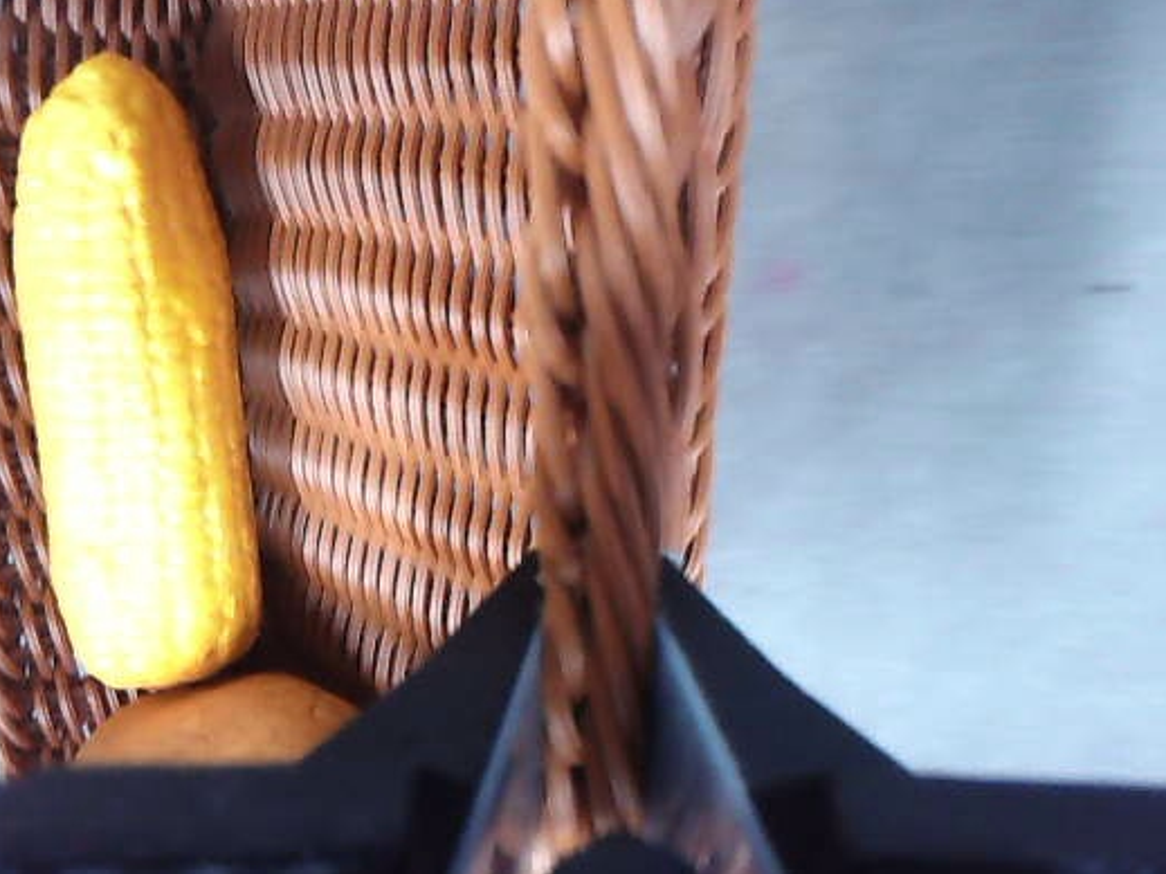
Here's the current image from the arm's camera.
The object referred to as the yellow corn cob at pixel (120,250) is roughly 13.5 centimeters long.
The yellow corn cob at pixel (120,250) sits 20.9 centimeters from the camera.
